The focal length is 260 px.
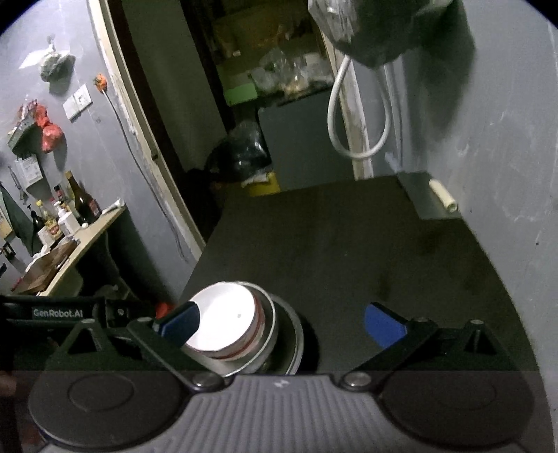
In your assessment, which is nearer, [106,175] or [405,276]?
[405,276]

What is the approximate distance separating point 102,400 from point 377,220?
0.439 m

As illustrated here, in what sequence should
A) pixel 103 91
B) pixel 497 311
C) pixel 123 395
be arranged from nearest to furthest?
pixel 123 395 < pixel 497 311 < pixel 103 91

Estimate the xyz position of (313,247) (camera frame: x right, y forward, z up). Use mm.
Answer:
(48, 412, -11)

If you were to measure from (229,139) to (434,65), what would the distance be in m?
1.645

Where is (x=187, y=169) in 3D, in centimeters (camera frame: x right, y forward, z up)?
(-69.3, 174.2, 52.1)

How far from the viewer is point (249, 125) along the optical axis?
175.9 centimetres

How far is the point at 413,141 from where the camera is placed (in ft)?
1.797

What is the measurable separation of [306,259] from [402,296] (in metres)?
0.159

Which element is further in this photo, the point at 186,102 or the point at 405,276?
the point at 186,102

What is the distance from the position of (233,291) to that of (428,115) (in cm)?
47.5

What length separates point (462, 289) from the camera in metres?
0.264

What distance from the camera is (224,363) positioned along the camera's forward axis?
0.753 feet

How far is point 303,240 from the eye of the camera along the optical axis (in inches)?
17.05

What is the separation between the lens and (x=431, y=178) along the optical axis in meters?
0.472

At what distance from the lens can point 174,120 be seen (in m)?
1.557

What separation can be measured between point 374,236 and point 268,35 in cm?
186.1

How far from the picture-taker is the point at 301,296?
340 mm

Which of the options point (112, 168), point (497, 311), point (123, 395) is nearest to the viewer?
point (123, 395)

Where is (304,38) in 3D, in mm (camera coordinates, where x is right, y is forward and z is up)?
(162, 1467, 1491)

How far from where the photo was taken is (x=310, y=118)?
3.448ft

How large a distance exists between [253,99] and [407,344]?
1970 mm
